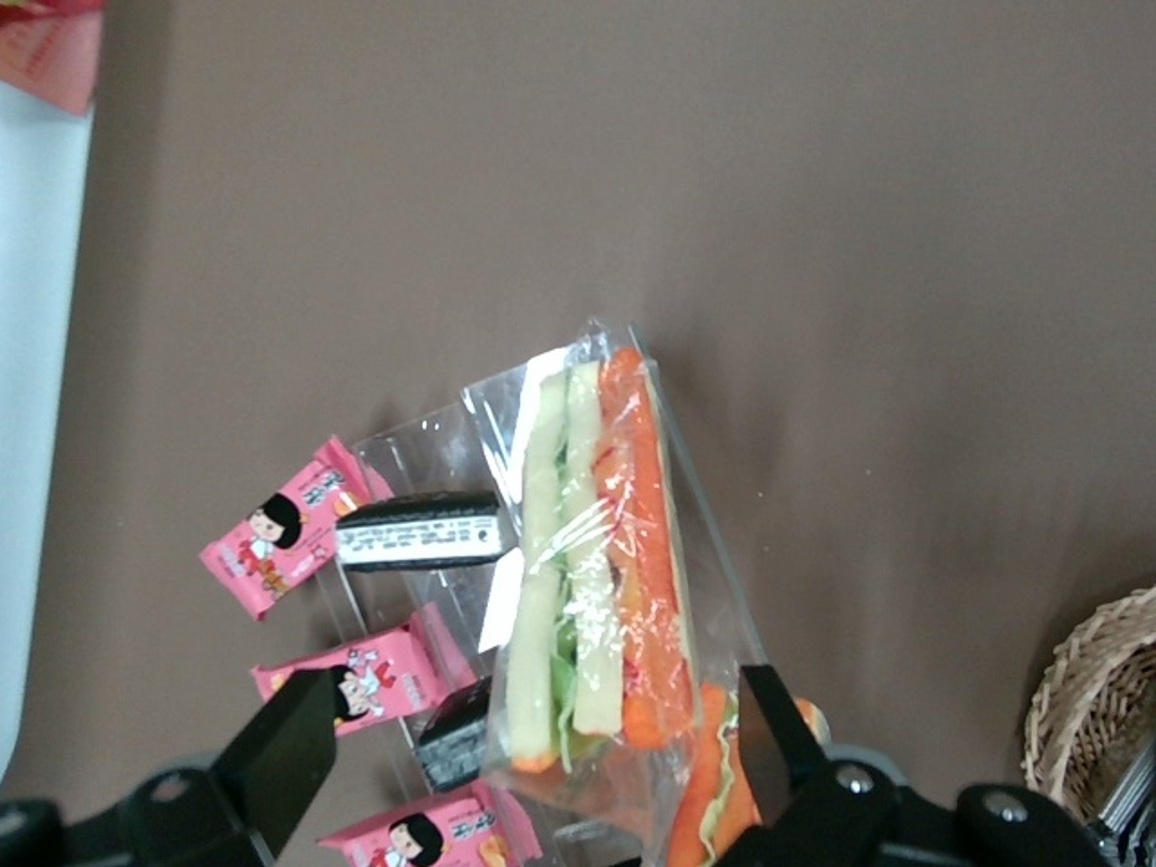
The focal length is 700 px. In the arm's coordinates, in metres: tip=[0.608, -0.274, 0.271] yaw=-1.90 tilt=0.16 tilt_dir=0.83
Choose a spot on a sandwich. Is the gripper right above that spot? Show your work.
Sandwich: pixel (600, 562)
Going straight down, the gripper lands at: (576, 608)
Offset right in the picture ≈ 0.005 m
Offset up in the picture ≈ 0.010 m
Picture right, in the arm's axes = (cos(yaw), sin(yaw)) = (cos(-1.90), sin(-1.90)) = (-0.323, -0.946)
Picture up, in the arm's axes = (-sin(yaw), cos(yaw)) = (0.946, -0.323)
Move = offset right × picture right + offset up × picture up = 0.005 × (-0.323, -0.946) + 0.010 × (0.946, -0.323) = (0.008, -0.008) m
Goal = tip + move = (0.608, -0.274) + (0.008, -0.008) = (0.616, -0.282) m
Length of the move = √(0.008² + (-0.008)²) = 0.011 m
Lined up (within 0.02 m)? 0.011 < 0.02, so yes
